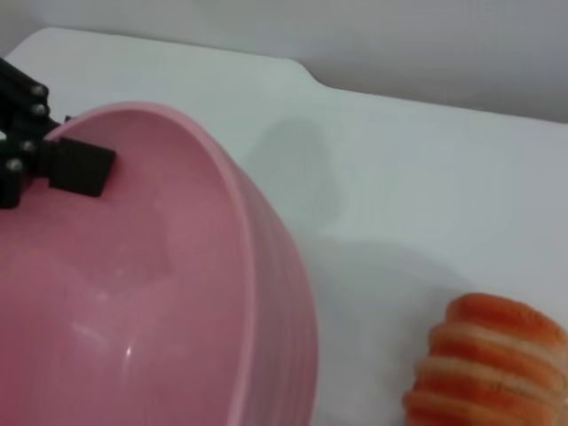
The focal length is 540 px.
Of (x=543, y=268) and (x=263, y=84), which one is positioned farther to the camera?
(x=263, y=84)

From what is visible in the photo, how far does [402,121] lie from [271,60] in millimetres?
134

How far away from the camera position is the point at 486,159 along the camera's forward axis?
29.7 cm

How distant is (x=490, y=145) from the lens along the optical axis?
30.2cm

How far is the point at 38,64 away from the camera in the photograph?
54.1cm

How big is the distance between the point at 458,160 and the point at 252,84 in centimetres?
17.4

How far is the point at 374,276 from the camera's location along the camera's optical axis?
0.275m

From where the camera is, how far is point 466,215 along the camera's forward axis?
280 millimetres

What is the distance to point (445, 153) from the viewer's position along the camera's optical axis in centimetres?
30.8

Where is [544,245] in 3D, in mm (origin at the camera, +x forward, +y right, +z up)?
(257, 120, -15)

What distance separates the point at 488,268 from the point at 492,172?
0.060 m

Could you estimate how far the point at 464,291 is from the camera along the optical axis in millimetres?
255

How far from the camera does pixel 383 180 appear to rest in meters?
0.311

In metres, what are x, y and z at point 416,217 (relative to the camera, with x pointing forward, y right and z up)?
(0.289, 0.068, -0.002)

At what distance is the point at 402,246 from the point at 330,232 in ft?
0.137

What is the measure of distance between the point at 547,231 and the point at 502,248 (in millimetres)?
22

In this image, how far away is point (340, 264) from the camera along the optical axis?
286 mm

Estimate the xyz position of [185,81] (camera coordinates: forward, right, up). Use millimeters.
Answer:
(438, -85, 108)

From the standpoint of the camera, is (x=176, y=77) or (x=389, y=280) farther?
(x=176, y=77)

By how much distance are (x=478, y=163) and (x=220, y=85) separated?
0.212 metres

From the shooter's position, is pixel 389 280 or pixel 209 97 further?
pixel 209 97
